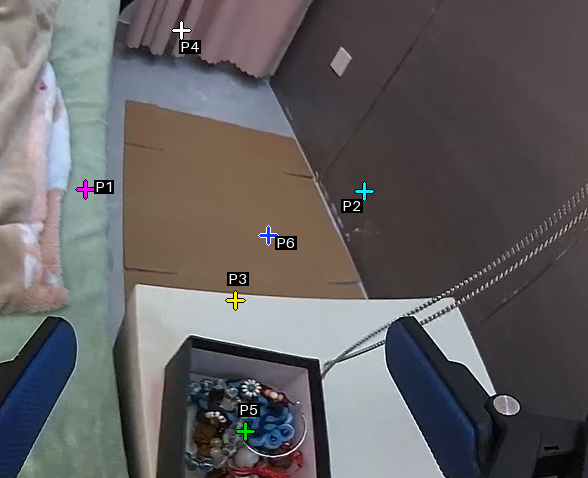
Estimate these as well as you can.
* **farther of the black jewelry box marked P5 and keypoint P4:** keypoint P4
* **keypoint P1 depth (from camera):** 0.36 meters
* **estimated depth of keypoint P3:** 0.36 meters
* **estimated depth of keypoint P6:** 1.12 meters
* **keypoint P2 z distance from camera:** 1.23 meters
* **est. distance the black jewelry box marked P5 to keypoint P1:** 0.28 meters
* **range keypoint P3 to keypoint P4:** 1.38 meters
